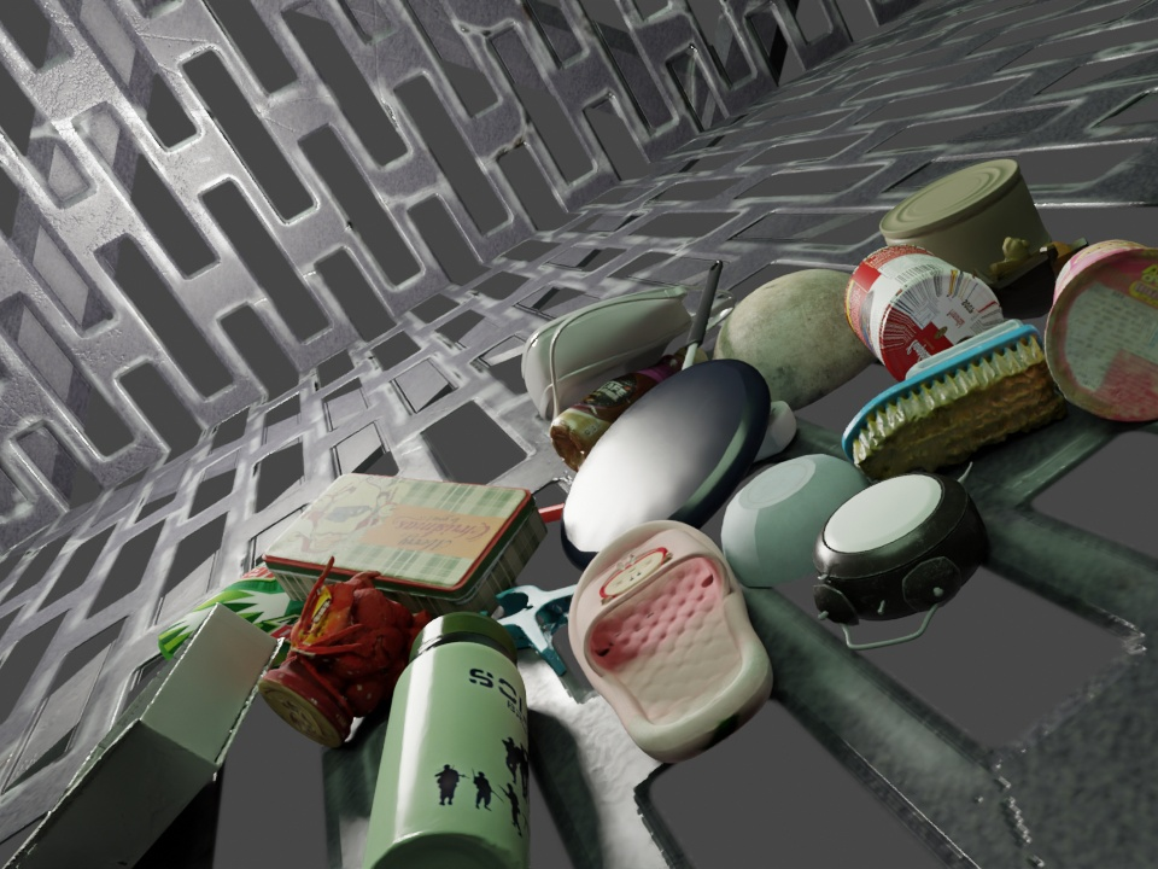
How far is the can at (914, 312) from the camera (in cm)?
80.0
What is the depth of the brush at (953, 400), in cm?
68.8
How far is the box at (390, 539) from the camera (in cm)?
87.5
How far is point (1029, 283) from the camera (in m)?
0.776
